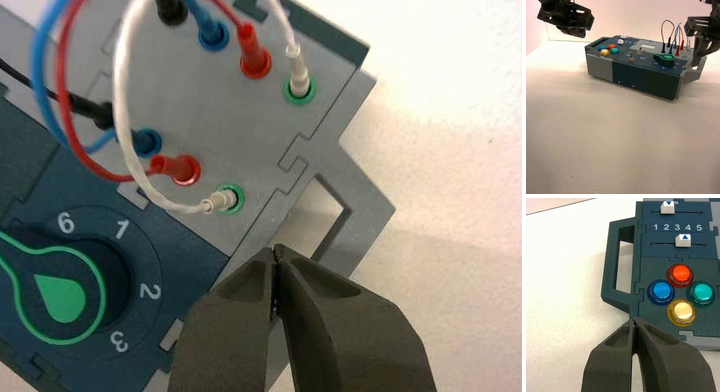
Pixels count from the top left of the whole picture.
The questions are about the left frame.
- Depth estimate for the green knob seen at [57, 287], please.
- Maybe 0.144 m.
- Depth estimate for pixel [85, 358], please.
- Maybe 0.164 m.
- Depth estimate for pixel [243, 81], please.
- Maybe 0.154 m.
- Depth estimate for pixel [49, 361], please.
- Maybe 0.166 m.
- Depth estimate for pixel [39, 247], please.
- Maybe 0.147 m.
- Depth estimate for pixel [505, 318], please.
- Maybe 0.225 m.
